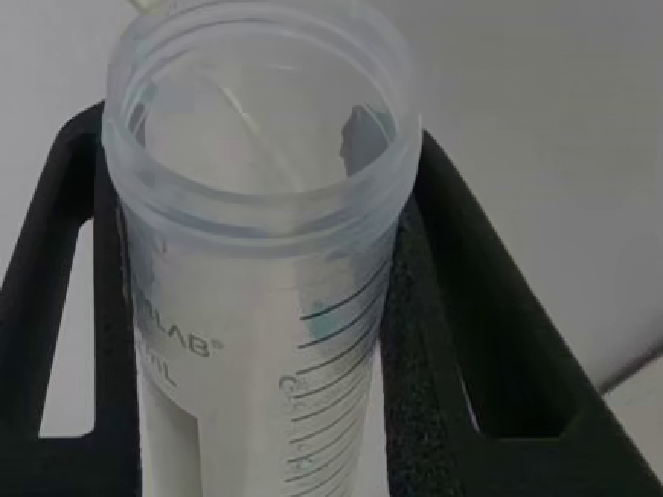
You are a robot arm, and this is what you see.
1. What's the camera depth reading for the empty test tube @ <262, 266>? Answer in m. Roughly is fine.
0.10 metres
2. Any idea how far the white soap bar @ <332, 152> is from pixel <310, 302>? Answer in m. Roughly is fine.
not in frame
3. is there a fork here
no
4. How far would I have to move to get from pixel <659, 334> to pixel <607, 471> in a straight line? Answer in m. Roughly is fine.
0.47 metres
